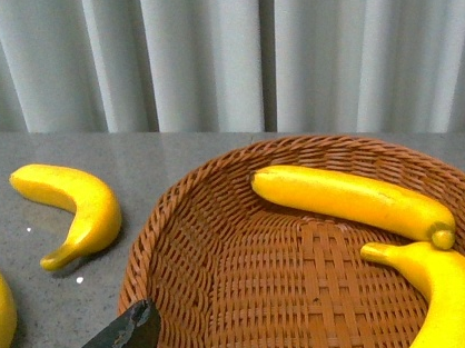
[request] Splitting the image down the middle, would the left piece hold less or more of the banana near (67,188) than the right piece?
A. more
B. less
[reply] A.
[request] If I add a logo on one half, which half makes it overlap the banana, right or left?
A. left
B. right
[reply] A.
